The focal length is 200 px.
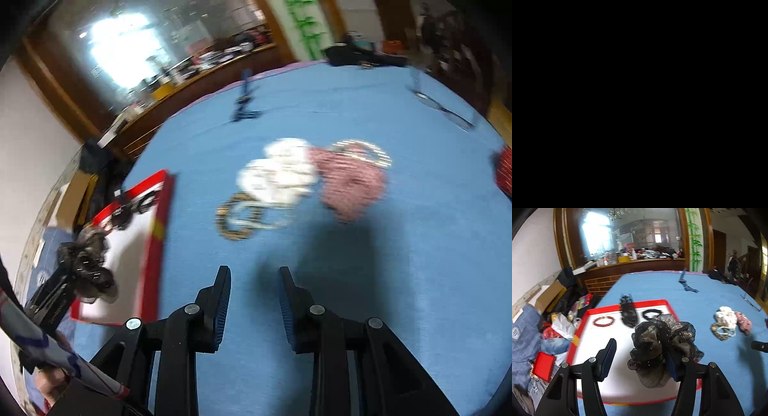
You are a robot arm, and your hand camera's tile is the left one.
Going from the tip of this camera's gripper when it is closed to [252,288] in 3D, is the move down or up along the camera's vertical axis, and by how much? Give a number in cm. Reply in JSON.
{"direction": "down", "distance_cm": 2.6}

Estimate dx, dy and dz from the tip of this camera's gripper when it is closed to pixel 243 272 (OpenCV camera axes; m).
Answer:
(-0.010, 0.013, 0.056)

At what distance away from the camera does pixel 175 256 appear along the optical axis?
23.7cm

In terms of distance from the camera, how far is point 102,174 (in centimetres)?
95.6

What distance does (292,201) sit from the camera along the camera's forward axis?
19.3 centimetres

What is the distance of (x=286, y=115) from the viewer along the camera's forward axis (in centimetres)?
31.3

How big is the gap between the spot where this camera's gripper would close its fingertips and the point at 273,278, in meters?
0.047

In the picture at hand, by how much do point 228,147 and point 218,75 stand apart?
22.30 inches

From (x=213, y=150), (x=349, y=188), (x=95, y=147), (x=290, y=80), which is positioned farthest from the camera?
(x=95, y=147)

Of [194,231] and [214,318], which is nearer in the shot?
[214,318]

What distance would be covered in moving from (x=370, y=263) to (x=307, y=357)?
0.298 ft

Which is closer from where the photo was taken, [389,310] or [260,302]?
[389,310]

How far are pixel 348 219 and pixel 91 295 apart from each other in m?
0.286

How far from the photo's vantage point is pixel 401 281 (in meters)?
0.119

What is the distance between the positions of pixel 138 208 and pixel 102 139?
3.543ft

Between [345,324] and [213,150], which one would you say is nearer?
[345,324]

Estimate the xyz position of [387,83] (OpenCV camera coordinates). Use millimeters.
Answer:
(282, -287, 260)

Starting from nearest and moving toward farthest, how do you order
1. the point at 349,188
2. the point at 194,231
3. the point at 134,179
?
the point at 349,188
the point at 194,231
the point at 134,179

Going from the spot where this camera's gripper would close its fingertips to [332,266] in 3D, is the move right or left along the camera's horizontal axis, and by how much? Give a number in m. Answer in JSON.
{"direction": "right", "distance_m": 0.066}

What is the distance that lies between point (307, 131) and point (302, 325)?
0.877 feet

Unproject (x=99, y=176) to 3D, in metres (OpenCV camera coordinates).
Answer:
(-0.957, -0.281, 0.932)

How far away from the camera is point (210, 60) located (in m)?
0.613

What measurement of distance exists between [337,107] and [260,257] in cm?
27.6

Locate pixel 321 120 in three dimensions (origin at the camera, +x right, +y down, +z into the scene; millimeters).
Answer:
(107, -158, 265)

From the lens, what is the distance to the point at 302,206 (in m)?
0.197

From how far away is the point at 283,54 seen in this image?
0.559 meters

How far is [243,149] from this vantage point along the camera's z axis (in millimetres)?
299
